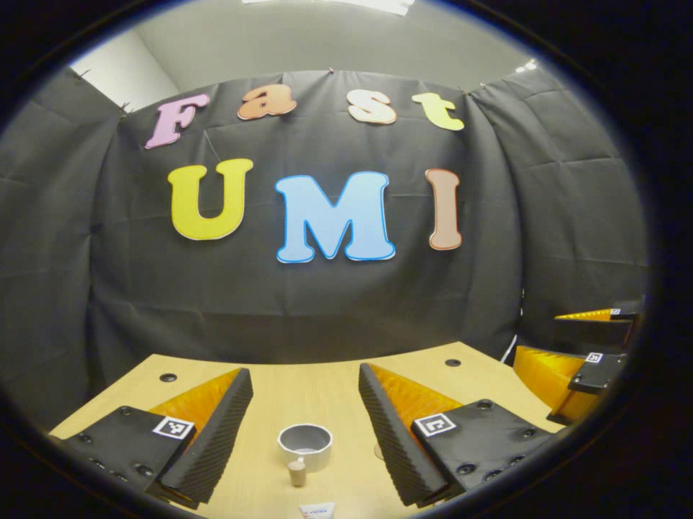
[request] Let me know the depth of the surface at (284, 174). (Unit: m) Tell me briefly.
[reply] About 0.697 meters from the camera.
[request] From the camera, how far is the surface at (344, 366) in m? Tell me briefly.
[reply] Maybe 0.662 meters.
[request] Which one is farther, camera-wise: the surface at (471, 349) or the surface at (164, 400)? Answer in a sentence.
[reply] The surface at (471, 349) is further away.
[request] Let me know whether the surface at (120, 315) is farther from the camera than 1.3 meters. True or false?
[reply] False.
